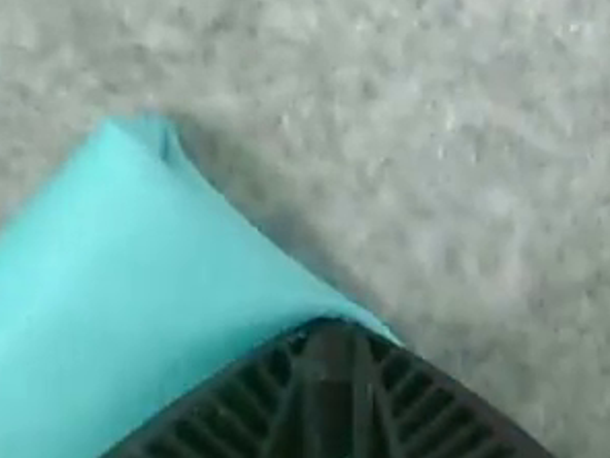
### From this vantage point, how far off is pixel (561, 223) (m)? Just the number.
0.127

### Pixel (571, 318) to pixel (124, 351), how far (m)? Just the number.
0.060

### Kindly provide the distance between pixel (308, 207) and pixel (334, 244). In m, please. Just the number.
0.006

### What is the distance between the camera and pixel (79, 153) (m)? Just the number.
0.122

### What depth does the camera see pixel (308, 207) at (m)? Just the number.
0.125

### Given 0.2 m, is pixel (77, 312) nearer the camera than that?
yep

